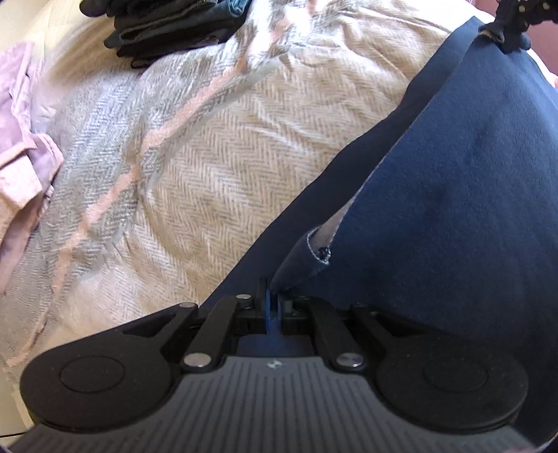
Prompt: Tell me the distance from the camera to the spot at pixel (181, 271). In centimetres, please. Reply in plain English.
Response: From the viewpoint of this photo, the spot at pixel (181, 271) is 22.0 cm away.

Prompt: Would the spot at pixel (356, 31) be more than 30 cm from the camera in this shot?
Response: No.

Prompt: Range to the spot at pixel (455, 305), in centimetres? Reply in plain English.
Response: The range from the camera to the spot at pixel (455, 305) is 11.8 cm.

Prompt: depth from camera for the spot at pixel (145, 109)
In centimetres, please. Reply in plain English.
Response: Measured from the camera, the spot at pixel (145, 109) is 27.2 cm away.

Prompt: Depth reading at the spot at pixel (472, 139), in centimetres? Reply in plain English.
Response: From where the picture was taken, the spot at pixel (472, 139) is about 13.0 cm away.

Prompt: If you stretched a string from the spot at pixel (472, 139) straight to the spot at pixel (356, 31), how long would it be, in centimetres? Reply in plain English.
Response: The distance separating the spot at pixel (472, 139) and the spot at pixel (356, 31) is roughly 15.6 cm.

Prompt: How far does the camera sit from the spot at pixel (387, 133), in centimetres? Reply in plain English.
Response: The camera is separated from the spot at pixel (387, 133) by 15.6 cm.

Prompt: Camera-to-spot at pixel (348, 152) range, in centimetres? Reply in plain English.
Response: Seen from the camera, the spot at pixel (348, 152) lies at a depth of 16.5 cm.

